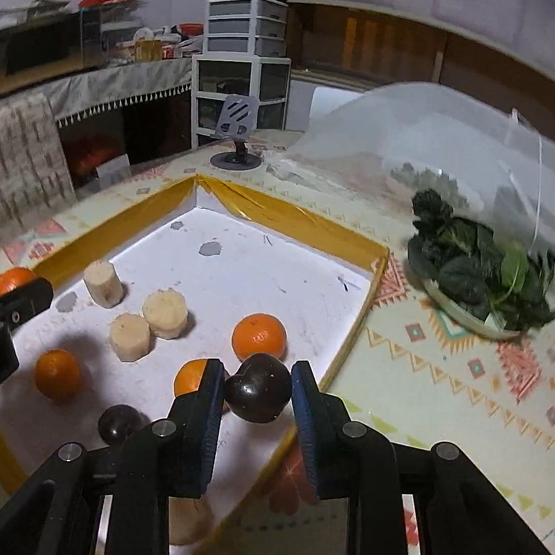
Let me know whether the dark glossy plum exceeds 1cm in width. Return JSON.

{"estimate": true}

Which is closer: the patterned worktop, the dark glossy plum? Return JSON.

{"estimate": "dark glossy plum"}

